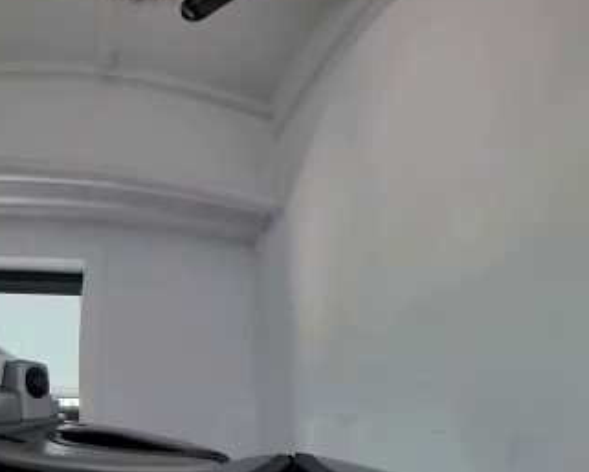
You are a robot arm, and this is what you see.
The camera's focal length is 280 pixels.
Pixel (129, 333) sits 136.6 centimeters from the camera.
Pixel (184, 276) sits 164.3 centimeters from the camera.
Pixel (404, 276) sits 77.1 centimeters from the camera.
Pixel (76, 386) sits 130.7 centimeters from the camera.
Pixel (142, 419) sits 119.8 centimeters from the camera.
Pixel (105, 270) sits 143.3 centimeters from the camera.
